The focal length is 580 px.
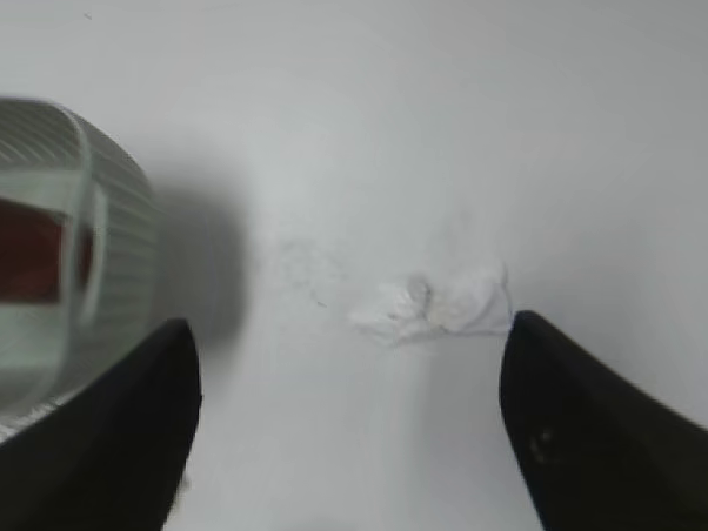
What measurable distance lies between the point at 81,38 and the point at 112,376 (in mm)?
380

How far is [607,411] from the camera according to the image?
0.083 meters

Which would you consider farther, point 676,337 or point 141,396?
point 676,337

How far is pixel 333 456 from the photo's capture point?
388 millimetres

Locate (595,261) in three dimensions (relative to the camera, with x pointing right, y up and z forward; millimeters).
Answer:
(155, 3, 372)

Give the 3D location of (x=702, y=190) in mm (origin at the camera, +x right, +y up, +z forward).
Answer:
(221, 47, 366)

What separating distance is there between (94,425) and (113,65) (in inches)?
14.82

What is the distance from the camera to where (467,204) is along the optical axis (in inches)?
14.88

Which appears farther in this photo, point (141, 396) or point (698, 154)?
point (698, 154)

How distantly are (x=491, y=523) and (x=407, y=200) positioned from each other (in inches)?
8.51

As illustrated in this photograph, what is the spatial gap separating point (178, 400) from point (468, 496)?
1.046ft

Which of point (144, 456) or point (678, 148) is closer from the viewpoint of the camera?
point (144, 456)

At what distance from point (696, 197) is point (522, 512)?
0.753 feet

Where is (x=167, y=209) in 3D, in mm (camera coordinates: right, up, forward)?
(-127, 38, 394)

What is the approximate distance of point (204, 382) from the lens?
39.4cm

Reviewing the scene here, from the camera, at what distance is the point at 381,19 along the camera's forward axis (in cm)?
38.1

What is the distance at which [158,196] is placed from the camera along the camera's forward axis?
39.5 cm

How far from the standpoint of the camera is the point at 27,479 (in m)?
0.068

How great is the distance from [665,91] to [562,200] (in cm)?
9.4

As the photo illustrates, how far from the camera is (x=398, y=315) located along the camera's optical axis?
34.5cm

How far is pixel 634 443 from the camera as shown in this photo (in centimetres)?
7.6
